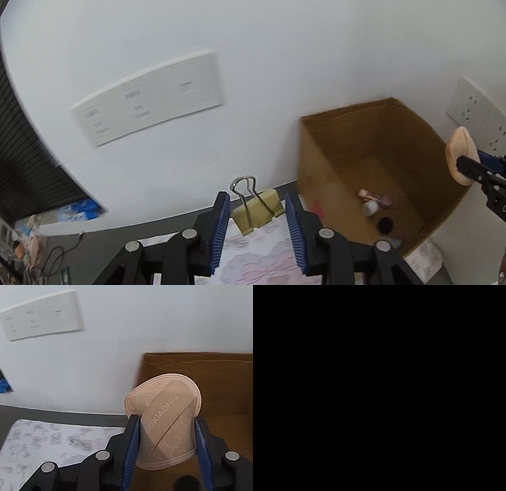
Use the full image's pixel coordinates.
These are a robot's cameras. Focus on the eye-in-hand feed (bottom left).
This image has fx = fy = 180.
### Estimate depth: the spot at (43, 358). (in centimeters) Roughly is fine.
It's roughly 49 centimeters from the lens.

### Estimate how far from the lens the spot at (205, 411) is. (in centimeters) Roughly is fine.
49 centimeters, roughly.

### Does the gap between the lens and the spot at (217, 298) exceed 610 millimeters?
Nope.

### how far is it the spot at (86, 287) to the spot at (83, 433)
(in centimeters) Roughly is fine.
About 41 centimeters, straight-line.

